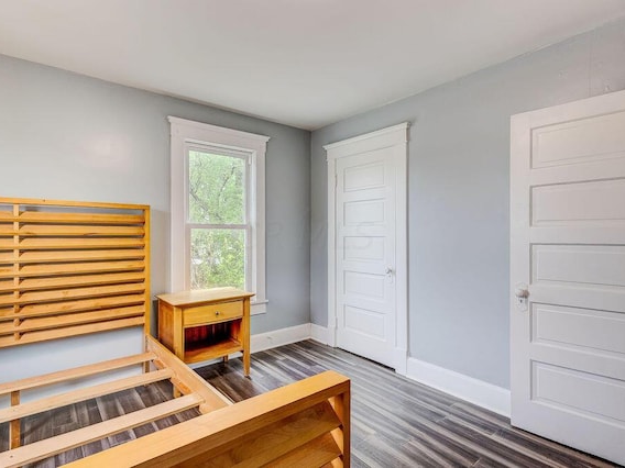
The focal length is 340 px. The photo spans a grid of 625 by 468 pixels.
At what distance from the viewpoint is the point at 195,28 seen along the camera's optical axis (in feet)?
6.48

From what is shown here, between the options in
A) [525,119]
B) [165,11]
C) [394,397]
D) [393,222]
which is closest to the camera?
[165,11]

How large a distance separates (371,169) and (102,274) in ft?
8.21

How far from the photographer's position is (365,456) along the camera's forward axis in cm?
194

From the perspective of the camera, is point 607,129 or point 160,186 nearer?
point 607,129

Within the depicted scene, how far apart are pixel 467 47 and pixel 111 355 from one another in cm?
341

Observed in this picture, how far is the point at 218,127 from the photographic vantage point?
321 cm

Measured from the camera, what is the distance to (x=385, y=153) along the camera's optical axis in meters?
3.19

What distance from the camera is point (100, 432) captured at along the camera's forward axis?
1.54 meters

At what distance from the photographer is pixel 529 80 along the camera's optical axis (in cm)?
229

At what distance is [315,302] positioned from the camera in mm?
3955

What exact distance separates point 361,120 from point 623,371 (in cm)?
273

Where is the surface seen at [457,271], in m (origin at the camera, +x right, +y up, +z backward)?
(1.13, -0.30, -2.66)

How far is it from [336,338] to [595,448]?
86.9 inches

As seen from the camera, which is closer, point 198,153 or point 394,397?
point 394,397

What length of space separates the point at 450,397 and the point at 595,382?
96 centimetres

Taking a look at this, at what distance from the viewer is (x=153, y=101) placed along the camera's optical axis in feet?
9.39

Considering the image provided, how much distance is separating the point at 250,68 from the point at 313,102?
2.66 ft

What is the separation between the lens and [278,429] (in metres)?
1.07

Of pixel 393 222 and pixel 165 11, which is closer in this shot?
pixel 165 11

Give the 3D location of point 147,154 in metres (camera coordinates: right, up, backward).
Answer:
(-1.41, 0.68, -2.83)

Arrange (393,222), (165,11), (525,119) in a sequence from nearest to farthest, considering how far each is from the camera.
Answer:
1. (165,11)
2. (525,119)
3. (393,222)

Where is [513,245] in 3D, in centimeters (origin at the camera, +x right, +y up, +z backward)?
(132, -8, -226)
